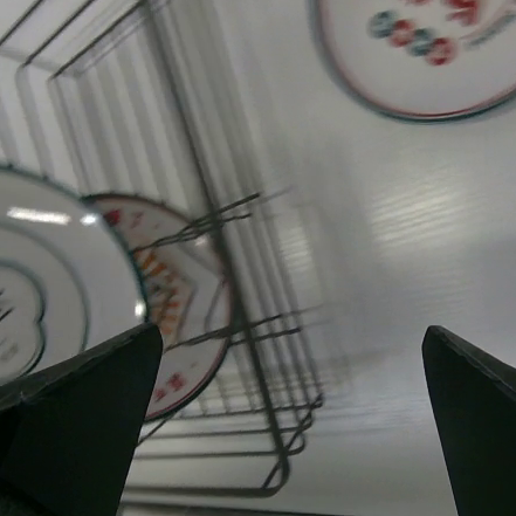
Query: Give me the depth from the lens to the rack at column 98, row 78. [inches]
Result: About 17.9 in.
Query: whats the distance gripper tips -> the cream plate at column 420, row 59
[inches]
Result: About 9.0 in.
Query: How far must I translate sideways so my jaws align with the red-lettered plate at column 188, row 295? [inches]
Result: Maybe 3.7 in left.
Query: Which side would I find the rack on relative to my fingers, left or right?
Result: It's left for the rack.
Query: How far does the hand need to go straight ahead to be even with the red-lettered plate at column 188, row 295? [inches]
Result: 6.1 in in the pointing direction.
